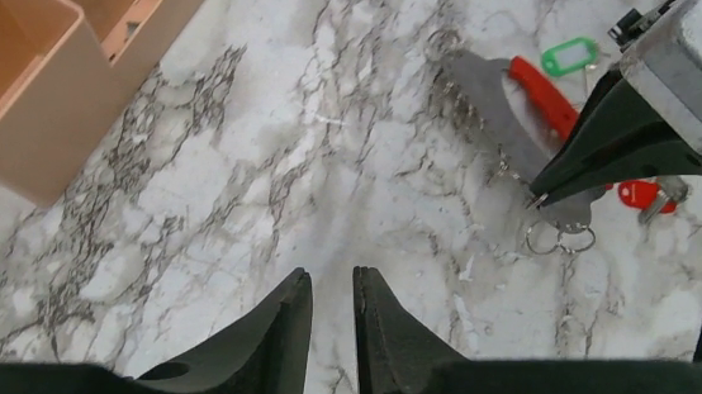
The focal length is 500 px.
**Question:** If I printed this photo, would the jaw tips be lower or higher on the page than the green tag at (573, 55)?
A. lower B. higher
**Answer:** A

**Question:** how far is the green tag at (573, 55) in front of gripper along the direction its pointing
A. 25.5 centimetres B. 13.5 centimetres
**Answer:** A

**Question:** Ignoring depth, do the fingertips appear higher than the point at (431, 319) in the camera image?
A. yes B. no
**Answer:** A

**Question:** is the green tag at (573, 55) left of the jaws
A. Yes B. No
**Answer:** B

